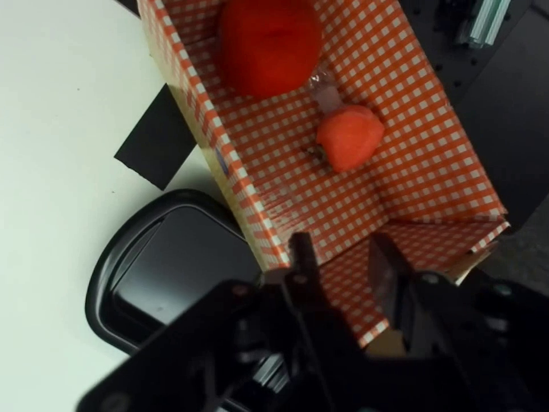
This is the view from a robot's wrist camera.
Find the red checked box and give the pixel. (Use 'missing' if it's out of view.)
Answer: (283, 171)
Estimate how far from the lens the spot at pixel (215, 126) is. Use a full sentence.
Answer: From the lens, the spot at pixel (215, 126) is about 9.4 inches away.
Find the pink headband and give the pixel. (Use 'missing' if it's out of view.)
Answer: missing
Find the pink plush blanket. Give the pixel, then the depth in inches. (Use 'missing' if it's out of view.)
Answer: missing
Which is nearest the camera out of the spot at pixel (196, 327) and the spot at pixel (88, 276)? Use a full sentence.
Answer: Looking at the spot at pixel (196, 327) and the spot at pixel (88, 276), the camera sits closer to the spot at pixel (196, 327).
